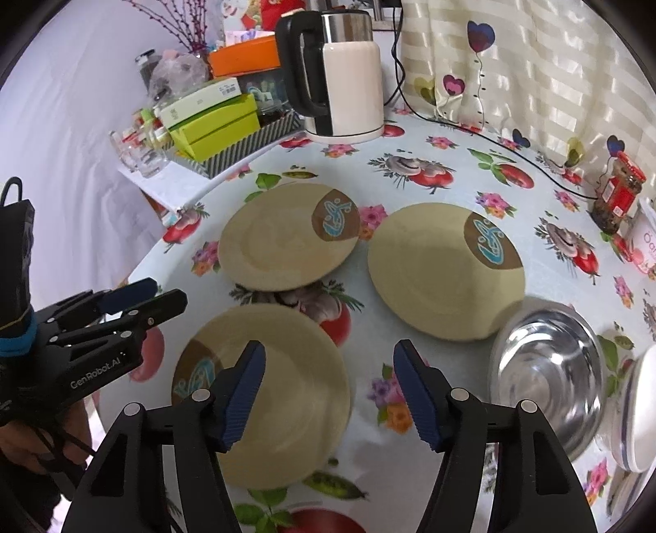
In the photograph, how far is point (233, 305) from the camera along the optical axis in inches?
8.89

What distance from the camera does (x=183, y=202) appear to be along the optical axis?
1.159 ft

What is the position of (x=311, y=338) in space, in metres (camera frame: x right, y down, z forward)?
(-0.012, 0.044, 0.185)

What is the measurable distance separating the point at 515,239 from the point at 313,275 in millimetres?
228

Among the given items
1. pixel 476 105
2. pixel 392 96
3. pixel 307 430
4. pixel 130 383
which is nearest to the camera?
pixel 307 430

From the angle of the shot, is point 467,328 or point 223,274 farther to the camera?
point 223,274

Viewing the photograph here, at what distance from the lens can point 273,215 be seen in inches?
10.80

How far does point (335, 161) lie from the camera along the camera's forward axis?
342mm

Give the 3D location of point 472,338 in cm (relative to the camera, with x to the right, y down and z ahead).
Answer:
(10.7, 4.4, 16.0)

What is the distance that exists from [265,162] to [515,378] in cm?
42.6

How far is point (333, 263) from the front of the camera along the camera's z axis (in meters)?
0.215

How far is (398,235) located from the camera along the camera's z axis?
22.8 cm

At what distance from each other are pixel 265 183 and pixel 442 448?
35.6 centimetres

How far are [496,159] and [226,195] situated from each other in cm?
44.2

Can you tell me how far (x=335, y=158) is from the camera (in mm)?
348

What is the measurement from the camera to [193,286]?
24.7 cm

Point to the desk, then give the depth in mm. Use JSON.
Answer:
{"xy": [451, 172], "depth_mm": 301}

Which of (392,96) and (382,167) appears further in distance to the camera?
(392,96)
